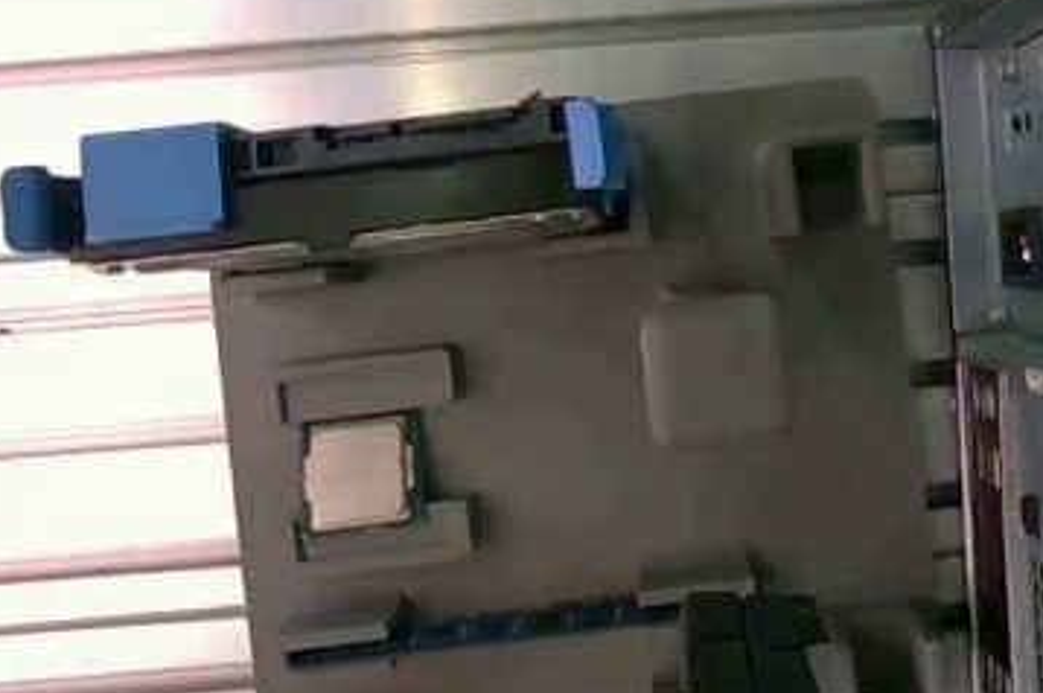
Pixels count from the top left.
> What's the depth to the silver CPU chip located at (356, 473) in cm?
35.6 centimetres.
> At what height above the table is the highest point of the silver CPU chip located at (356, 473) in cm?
2.1 centimetres.
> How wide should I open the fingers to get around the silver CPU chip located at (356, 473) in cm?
3.3 centimetres.
